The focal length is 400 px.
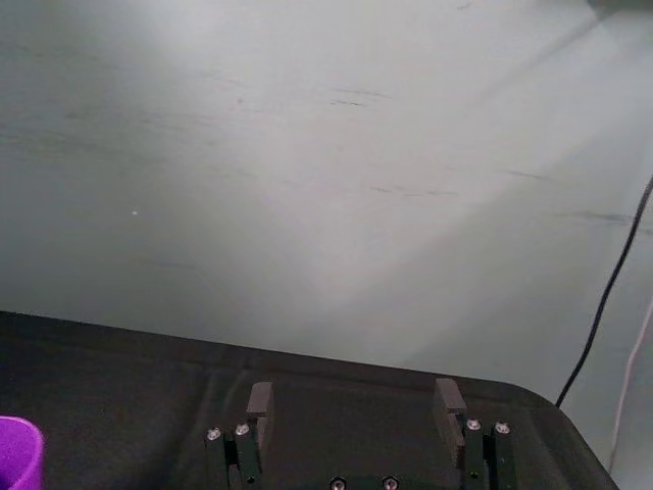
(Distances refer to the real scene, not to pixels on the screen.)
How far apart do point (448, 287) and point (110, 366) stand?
1.775 ft

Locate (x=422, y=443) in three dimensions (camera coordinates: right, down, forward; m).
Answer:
(0.082, 0.168, 0.339)

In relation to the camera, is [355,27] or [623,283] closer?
[355,27]

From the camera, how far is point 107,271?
0.739 meters

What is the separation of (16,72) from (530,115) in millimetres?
812

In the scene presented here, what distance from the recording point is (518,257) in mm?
689

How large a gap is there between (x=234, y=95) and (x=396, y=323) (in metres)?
0.481

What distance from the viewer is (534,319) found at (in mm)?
725

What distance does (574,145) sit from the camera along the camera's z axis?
62.4cm

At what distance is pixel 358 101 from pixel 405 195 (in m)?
0.168

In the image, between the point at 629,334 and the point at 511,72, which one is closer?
the point at 511,72

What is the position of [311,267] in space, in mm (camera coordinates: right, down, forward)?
(-25, 40, 714)

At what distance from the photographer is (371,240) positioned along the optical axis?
0.692 metres

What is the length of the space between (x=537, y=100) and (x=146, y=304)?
75.5 centimetres

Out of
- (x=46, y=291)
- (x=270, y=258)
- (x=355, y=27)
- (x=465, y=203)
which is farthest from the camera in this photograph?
(x=46, y=291)

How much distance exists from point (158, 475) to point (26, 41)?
683 millimetres

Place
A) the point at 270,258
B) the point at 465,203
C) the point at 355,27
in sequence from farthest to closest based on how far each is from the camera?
the point at 270,258 → the point at 465,203 → the point at 355,27

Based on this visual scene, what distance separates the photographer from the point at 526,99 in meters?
0.606

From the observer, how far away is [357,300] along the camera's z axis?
731mm

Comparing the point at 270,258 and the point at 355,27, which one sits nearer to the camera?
the point at 355,27

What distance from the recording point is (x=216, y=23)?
0.598m

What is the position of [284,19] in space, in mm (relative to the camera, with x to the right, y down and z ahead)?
(-62, -334, 591)

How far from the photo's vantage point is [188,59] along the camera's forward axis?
61.6cm
